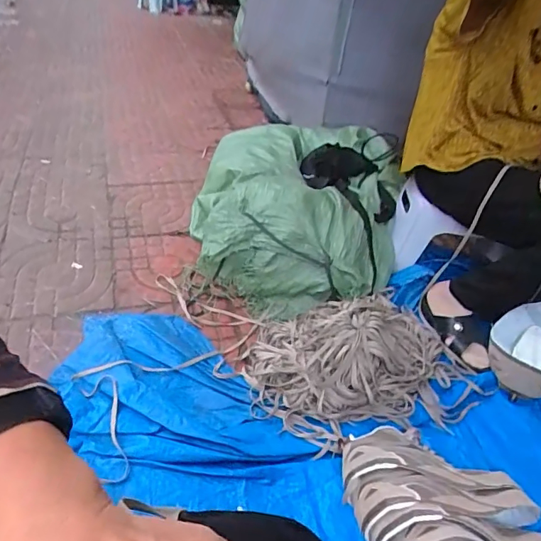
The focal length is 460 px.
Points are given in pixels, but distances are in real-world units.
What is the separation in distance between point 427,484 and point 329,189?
674 millimetres

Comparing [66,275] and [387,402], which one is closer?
[387,402]

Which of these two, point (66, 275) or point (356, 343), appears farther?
point (66, 275)

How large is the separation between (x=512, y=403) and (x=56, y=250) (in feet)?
3.58

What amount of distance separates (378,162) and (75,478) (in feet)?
3.70

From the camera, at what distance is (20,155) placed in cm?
152.4

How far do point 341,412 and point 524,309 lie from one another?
0.49 metres

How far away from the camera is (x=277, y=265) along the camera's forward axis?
1022 millimetres

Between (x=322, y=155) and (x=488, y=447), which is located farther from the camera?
(x=322, y=155)

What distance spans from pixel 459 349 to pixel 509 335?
0.11 m

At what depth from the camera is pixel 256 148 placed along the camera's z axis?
46.82 inches

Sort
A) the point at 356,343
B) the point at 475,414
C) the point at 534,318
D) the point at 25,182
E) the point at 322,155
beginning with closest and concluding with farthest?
the point at 356,343 < the point at 475,414 < the point at 534,318 < the point at 322,155 < the point at 25,182

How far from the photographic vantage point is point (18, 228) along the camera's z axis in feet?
4.00

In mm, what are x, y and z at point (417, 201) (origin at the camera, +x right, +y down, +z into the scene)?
(349, -165, 1102)

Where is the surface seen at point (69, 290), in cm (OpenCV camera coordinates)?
(-46.3, 4.7, 107.1)

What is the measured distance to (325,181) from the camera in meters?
1.15

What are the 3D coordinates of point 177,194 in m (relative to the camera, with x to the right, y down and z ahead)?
(-0.274, -0.224, 1.372)

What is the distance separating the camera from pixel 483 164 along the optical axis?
2.947 ft

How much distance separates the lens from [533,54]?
845 millimetres

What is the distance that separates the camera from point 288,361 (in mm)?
898

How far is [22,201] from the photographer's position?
1297 millimetres

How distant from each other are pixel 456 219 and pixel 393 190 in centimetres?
23.9

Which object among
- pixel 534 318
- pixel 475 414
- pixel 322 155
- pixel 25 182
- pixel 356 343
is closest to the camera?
pixel 356 343
